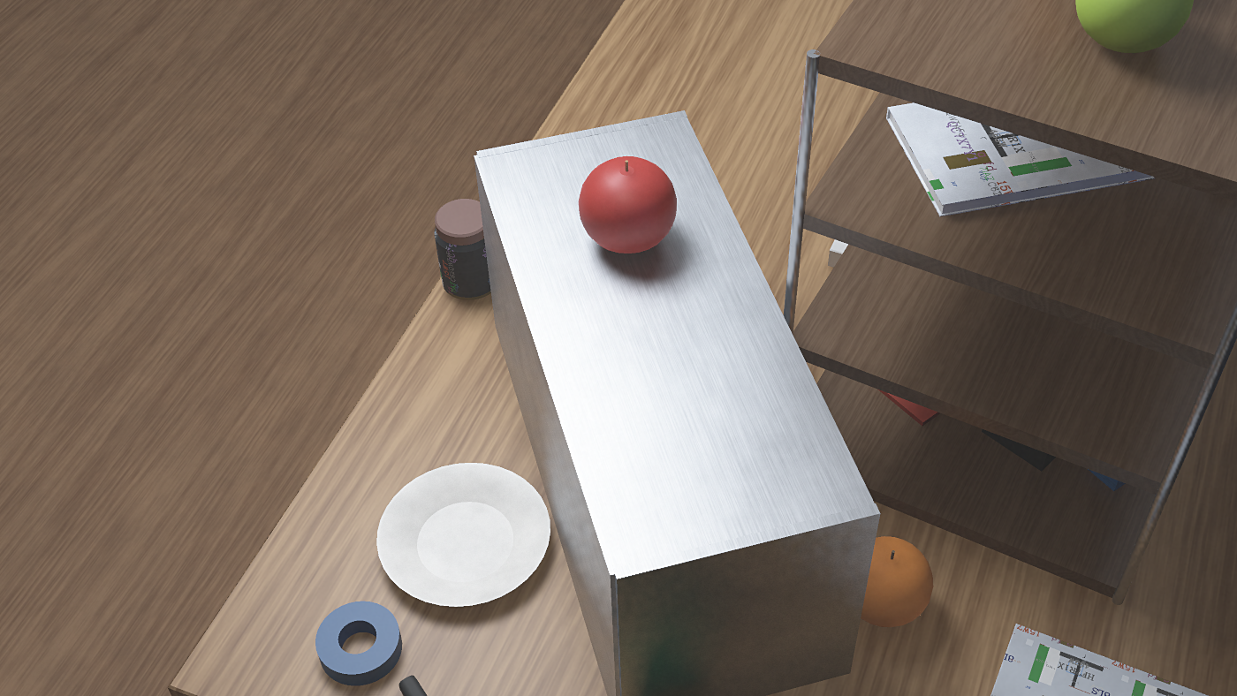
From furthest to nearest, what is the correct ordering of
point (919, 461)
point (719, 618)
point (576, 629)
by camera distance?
point (919, 461) → point (576, 629) → point (719, 618)

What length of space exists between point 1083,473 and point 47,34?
2277 millimetres

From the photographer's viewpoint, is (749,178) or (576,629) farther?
(749,178)

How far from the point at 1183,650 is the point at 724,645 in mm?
402

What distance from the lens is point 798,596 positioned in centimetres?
110.4

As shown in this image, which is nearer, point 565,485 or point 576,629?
point 565,485

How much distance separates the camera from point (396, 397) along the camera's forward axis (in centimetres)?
142.9

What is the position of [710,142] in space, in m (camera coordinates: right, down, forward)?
(0.104, -0.232, 1.669)

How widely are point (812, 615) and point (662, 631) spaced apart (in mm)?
124

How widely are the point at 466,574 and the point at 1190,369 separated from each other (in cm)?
63.3

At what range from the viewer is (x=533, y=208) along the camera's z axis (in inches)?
50.02

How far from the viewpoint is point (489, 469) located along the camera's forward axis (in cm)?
134.5

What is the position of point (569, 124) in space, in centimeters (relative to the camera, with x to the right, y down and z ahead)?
(-5.6, -25.7, 169.6)

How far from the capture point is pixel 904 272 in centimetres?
129.5

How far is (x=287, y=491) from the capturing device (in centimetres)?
211.3

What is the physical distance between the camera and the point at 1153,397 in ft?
3.921

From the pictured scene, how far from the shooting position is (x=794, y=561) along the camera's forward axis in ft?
3.496

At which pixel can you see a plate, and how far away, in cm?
(463,534), 131.5 cm
